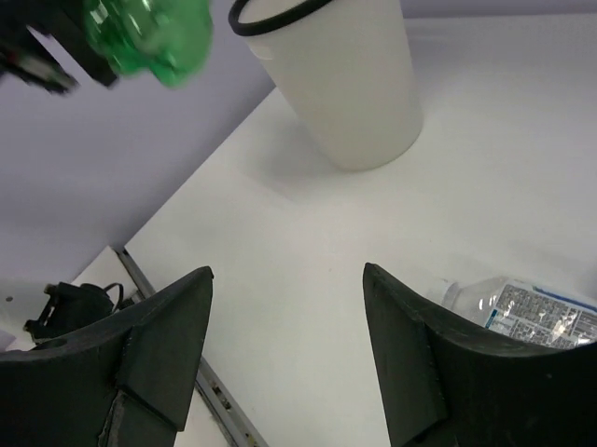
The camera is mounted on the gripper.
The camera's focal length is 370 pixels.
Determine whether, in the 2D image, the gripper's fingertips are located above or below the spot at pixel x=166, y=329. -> Above.
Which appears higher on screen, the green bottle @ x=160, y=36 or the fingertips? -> The green bottle @ x=160, y=36.
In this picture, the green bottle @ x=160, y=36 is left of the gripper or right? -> Left.
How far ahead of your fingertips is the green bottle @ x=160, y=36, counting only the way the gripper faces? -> 4.7 inches.
